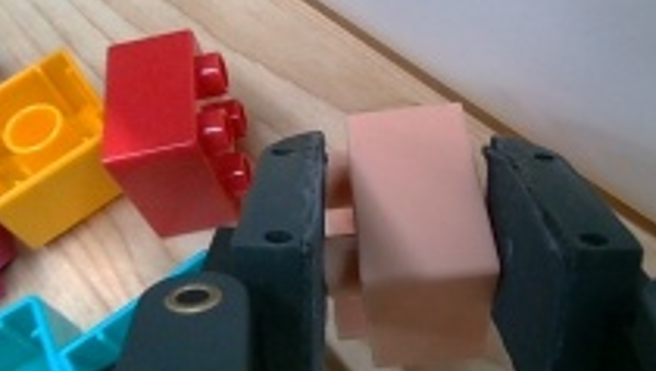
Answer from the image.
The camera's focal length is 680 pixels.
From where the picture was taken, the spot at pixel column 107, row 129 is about 13 cm away.
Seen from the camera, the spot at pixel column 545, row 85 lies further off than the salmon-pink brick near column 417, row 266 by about 3 cm.
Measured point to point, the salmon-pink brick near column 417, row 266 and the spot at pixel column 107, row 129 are 7 cm apart.
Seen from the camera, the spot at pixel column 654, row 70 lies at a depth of 10 cm.
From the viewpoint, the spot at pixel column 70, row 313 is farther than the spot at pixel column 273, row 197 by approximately 6 cm.
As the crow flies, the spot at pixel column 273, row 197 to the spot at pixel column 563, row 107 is 6 cm.
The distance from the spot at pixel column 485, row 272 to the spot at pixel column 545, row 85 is 5 cm.
